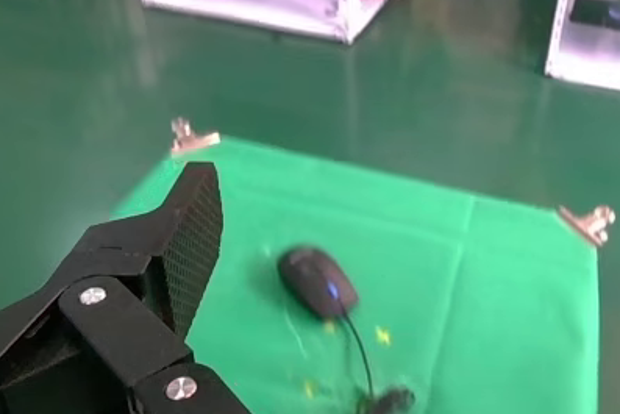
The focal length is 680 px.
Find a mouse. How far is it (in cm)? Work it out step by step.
Location: (316, 280)
Endpoints: (288, 251), (348, 312)
Span in the image = √((348 − 288)² + (312 − 251)²) = 86 px
Actual span ≈ 9.4 cm
Depth = focal length × actual span / span in the image = 680 × 9.4 / 86 = 74.3 cm
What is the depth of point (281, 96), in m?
2.522
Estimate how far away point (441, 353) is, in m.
0.689
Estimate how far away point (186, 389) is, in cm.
8.5
